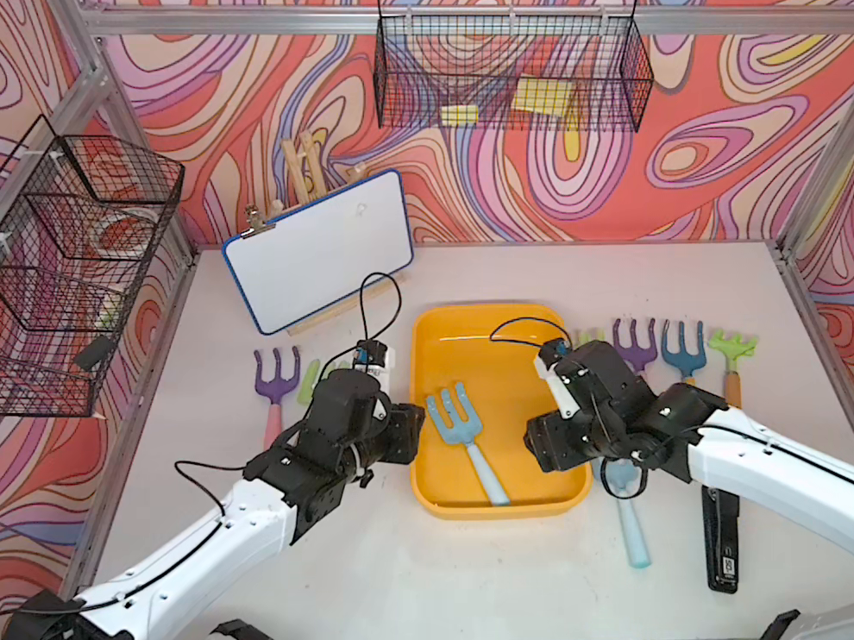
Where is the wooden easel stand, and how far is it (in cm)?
(303, 175), 92.8 cm
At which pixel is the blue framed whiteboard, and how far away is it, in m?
(278, 267), 0.928 m
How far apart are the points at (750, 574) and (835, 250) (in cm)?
61.7
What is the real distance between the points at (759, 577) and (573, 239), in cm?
67.0
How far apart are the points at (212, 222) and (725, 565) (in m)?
1.042
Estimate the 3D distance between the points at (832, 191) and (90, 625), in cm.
123.4
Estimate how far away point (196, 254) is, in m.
1.252
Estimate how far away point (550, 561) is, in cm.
85.4
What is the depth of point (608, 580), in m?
0.841
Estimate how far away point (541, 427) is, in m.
0.737
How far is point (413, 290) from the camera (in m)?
1.179
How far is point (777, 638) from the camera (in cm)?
66.5
